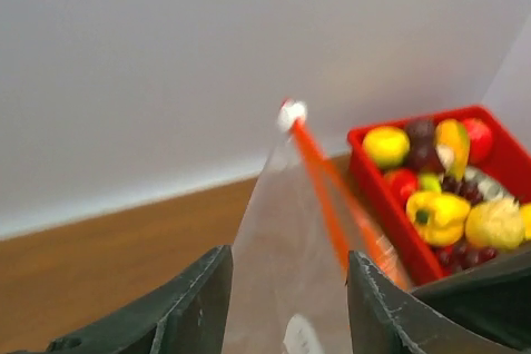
the food located at [385, 144] how wide
(Unit: cm) Return JSON. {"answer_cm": 7.0}
Give me the range from the camera to the food located at [385, 144]. (Unit: cm) Return JSON. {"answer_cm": 66.4}
Estimate the camera's range to the red tray. (Unit: cm) Return JSON. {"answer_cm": 74.8}
